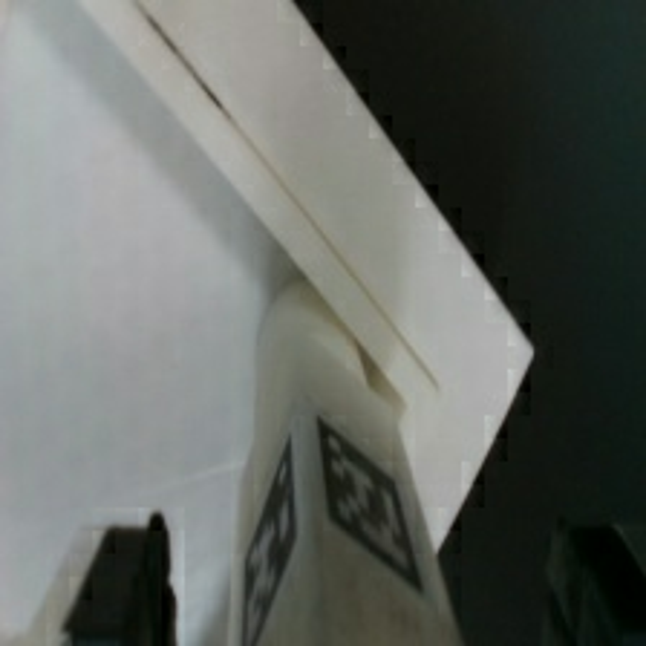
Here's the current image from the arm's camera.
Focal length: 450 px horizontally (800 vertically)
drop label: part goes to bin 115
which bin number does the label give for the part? bin 115
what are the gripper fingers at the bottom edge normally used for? They're used to grasp and hold objects.
Pixel (38, 422) is how far from the camera, in centimetres? Number only. 14.3
Is the leg at pixel (341, 491) in excess of 10 cm from the lens? Yes or no? No
Between the leg at pixel (341, 491) and pixel (38, 422), how far is it, in centimetres? Number only. 11.1
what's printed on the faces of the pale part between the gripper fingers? It has black and white square fiducial-style markers on it.
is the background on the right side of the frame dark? yes, it's nearly black
